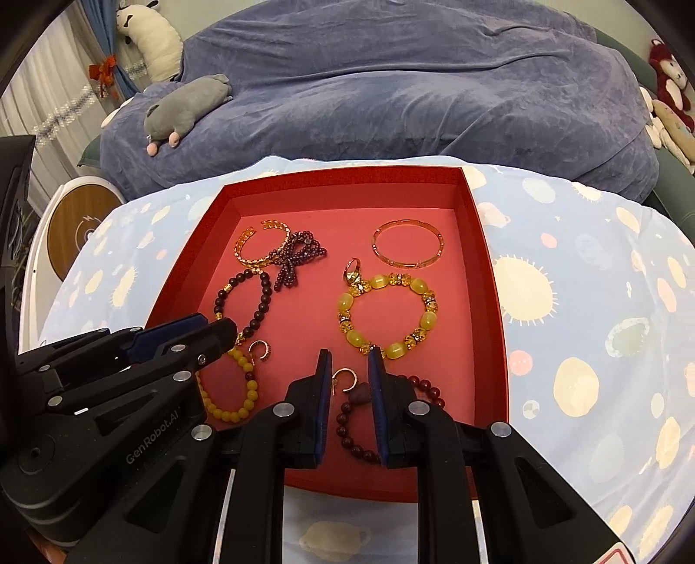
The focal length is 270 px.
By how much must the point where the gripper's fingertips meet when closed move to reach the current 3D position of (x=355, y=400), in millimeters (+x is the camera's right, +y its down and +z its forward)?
(3, 32, 30)

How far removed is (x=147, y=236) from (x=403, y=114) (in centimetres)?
63.8

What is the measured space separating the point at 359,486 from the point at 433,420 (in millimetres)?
103

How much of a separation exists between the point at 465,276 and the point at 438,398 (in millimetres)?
98

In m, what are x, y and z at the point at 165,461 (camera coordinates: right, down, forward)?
(-0.048, 0.045, 0.048)

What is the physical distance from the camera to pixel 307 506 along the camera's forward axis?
0.13m

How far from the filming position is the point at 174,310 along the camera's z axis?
19.3 cm

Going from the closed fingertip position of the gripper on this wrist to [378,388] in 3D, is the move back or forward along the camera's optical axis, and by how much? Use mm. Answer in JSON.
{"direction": "back", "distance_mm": 41}

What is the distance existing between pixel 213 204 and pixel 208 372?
6.32 inches

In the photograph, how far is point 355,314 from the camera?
7.79 inches

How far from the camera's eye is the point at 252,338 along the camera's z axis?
0.656 ft

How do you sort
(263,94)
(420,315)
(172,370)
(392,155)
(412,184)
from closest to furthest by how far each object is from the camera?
1. (172,370)
2. (420,315)
3. (412,184)
4. (392,155)
5. (263,94)

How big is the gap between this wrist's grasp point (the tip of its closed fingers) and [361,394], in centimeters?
4.3

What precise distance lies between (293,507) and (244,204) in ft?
0.93

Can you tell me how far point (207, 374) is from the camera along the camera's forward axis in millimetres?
187

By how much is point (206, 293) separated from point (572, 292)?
335 mm

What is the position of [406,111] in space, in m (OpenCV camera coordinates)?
(0.148, -0.468, 0.572)

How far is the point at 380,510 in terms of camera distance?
0.12 meters

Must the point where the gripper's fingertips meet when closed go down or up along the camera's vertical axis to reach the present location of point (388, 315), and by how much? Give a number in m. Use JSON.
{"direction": "up", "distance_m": 0.020}

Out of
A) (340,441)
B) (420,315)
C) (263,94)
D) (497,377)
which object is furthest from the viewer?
(263,94)

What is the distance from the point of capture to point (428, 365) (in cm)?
16.8

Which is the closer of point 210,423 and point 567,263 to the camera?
point 210,423

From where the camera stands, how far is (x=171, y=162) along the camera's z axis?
2.433 ft

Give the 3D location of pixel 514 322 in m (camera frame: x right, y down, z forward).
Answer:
(0.122, 0.023, 0.171)

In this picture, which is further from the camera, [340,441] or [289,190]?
[289,190]

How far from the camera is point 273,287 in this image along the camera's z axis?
22.5 cm

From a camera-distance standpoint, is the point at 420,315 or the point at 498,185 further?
the point at 498,185
